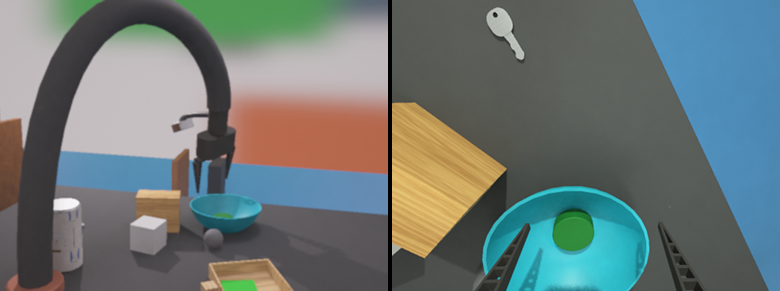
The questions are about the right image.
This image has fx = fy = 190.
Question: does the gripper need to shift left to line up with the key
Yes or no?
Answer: Yes

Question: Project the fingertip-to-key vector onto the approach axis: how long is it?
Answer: That'd be 9.5 cm.

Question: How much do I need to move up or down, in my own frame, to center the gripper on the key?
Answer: Should be 13.3 cm up.

